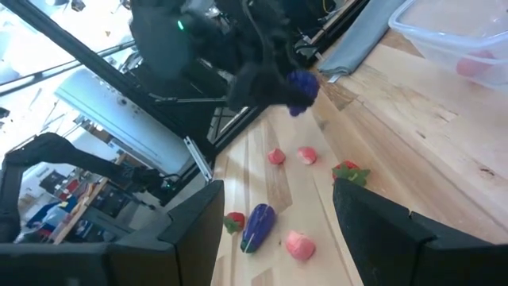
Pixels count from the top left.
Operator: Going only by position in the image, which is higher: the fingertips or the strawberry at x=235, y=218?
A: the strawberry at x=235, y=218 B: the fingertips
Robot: B
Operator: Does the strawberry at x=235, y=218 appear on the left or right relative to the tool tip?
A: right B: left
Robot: B
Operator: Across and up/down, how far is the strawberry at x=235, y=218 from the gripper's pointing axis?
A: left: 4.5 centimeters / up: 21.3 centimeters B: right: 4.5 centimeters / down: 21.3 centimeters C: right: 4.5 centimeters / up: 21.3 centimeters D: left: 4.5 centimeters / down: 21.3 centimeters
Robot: D
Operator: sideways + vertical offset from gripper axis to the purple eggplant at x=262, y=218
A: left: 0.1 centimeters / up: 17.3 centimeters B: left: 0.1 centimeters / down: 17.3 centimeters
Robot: B
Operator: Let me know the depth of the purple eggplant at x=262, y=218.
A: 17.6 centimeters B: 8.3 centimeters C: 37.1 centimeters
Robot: C
